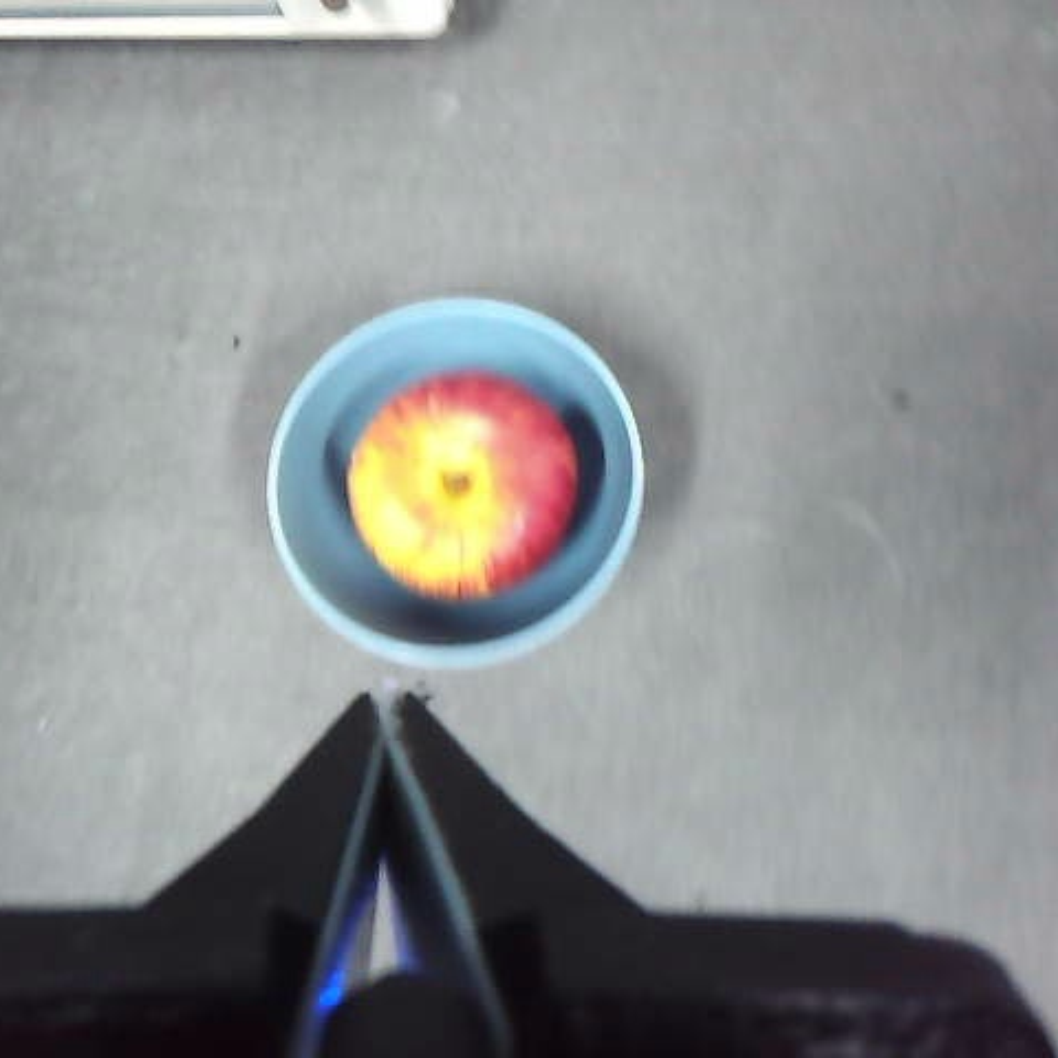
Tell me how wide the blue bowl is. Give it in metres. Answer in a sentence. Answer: That'd be about 0.121 m.
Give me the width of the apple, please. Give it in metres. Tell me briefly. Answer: 0.075 m or so.
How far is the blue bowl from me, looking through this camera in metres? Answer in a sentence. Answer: It's about 0.348 m away.
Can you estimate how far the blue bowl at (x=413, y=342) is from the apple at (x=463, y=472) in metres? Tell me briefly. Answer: Looks like 0.061 m.
